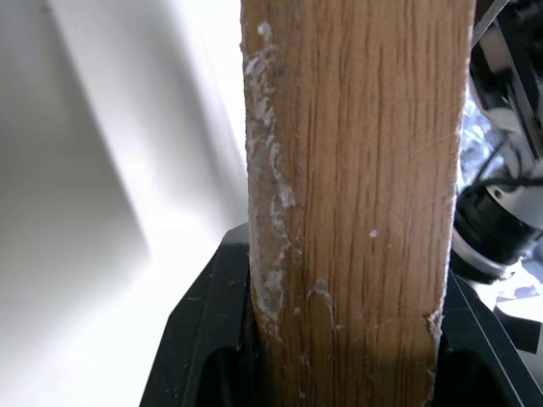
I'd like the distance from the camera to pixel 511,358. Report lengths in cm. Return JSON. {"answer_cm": 5.8}
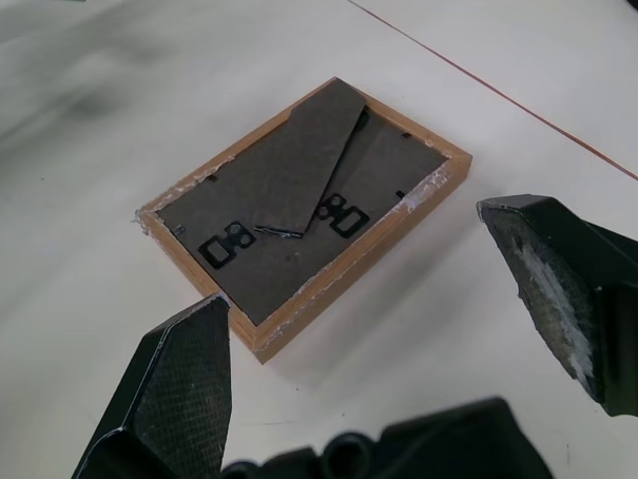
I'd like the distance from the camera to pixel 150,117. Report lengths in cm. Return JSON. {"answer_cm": 30.2}
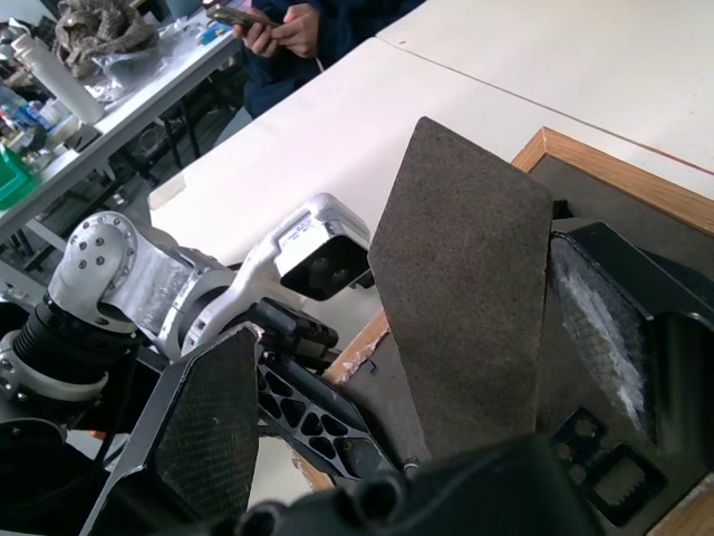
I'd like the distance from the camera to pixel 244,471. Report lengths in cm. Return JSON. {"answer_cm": 8.4}
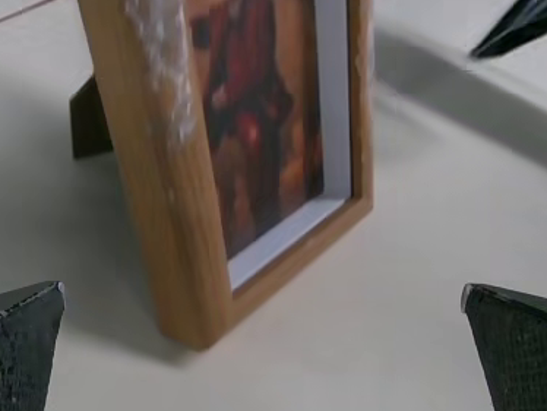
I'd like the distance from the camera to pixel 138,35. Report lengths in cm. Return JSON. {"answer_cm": 15.1}
